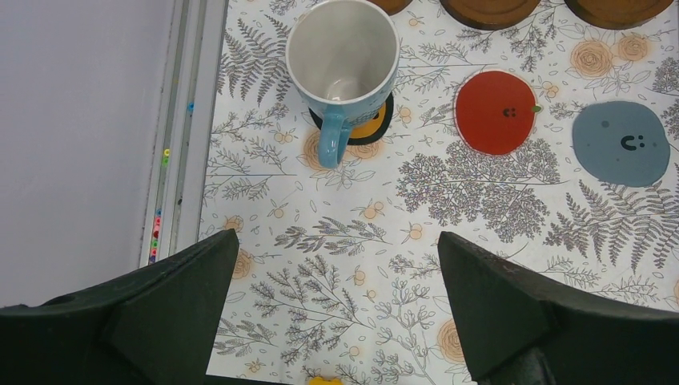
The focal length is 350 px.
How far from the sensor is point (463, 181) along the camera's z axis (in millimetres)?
332

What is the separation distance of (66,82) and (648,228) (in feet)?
1.743

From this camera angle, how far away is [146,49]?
1.245 ft

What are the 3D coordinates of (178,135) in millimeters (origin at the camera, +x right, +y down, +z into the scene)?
(-183, -68, 384)

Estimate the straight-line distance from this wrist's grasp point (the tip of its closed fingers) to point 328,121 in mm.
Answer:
129

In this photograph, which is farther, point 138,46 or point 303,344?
point 138,46

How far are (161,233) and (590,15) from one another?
0.498m

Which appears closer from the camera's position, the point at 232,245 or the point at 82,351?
the point at 82,351

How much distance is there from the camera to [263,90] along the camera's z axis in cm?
35.8

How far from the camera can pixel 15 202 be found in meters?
0.252

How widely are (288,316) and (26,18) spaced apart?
313 millimetres

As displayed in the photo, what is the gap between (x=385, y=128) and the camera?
0.343 metres

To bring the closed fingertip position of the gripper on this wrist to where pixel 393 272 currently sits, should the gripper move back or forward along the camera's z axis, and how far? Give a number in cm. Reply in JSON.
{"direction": "forward", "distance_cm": 17.7}

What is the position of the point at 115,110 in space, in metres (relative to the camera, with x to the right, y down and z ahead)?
(-0.227, -0.086, 0.343)

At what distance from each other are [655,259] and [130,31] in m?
0.559

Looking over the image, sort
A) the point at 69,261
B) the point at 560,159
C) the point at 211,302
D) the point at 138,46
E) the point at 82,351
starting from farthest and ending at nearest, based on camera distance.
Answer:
the point at 138,46 → the point at 560,159 → the point at 69,261 → the point at 211,302 → the point at 82,351

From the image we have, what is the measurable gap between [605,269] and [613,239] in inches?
1.13

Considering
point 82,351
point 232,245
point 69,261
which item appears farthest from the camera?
point 69,261

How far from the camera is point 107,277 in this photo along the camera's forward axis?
0.351 metres

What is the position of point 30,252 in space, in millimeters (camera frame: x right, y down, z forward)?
(-243, 44, 266)

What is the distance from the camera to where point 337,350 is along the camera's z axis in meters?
0.321

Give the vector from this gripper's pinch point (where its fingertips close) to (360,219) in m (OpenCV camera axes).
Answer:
(0.021, 0.004, 0.185)

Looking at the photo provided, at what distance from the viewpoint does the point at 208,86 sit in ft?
1.223

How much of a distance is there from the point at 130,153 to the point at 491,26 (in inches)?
15.74

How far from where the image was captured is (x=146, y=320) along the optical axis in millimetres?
80

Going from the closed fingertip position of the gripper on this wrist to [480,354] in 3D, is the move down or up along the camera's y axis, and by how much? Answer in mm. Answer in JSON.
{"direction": "down", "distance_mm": 30}

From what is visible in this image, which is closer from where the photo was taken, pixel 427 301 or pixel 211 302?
pixel 211 302
